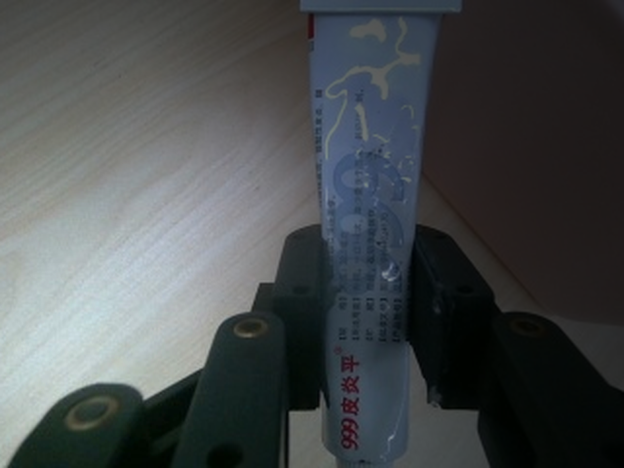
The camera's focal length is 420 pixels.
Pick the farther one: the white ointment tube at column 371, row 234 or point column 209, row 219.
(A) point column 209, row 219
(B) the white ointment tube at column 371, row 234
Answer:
(A) point column 209, row 219
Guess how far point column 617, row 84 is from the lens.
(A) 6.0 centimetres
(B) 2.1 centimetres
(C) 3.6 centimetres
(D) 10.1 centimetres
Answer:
(D) 10.1 centimetres
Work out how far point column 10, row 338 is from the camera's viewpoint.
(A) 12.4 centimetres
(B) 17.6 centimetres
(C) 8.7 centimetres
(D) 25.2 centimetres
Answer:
(B) 17.6 centimetres
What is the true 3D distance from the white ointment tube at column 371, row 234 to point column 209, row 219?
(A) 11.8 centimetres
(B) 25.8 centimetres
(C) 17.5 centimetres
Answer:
(A) 11.8 centimetres
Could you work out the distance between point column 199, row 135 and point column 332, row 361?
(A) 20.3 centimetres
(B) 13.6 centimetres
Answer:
(B) 13.6 centimetres
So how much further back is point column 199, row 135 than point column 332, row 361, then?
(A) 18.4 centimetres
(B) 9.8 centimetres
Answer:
(B) 9.8 centimetres
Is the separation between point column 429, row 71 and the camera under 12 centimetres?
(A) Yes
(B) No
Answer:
(A) Yes
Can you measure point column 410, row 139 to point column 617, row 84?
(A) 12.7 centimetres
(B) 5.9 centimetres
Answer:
(B) 5.9 centimetres
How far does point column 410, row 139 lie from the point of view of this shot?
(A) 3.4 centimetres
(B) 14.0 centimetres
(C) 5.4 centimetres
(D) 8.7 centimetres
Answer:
(D) 8.7 centimetres
